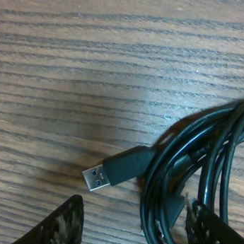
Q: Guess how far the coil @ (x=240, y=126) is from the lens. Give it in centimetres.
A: Estimated at 11 cm.
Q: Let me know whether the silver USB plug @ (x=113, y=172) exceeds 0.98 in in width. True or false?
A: False.
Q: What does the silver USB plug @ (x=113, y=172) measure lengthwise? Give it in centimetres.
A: About 4 cm, I think.
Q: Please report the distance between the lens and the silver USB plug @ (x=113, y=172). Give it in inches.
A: Roughly 5 in from the viewpoint.
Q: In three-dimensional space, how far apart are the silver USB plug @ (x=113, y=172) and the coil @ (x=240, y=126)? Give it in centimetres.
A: Roughly 7 cm.
